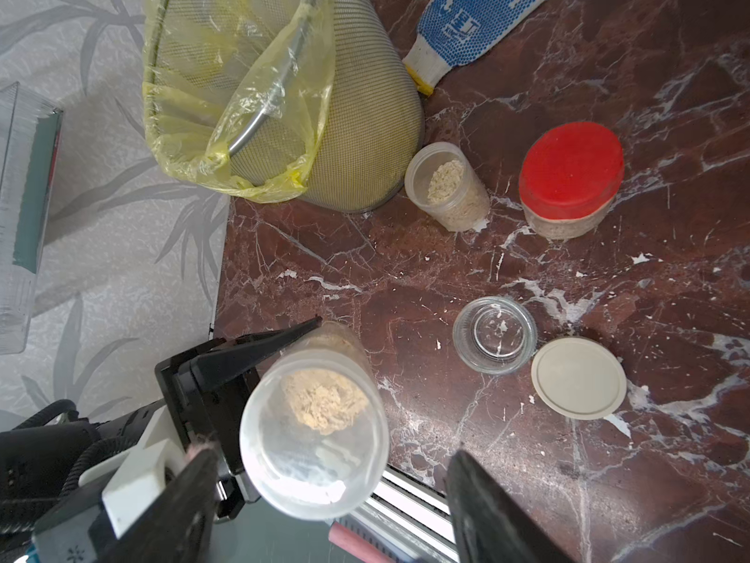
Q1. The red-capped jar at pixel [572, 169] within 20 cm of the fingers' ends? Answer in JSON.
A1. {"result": false}

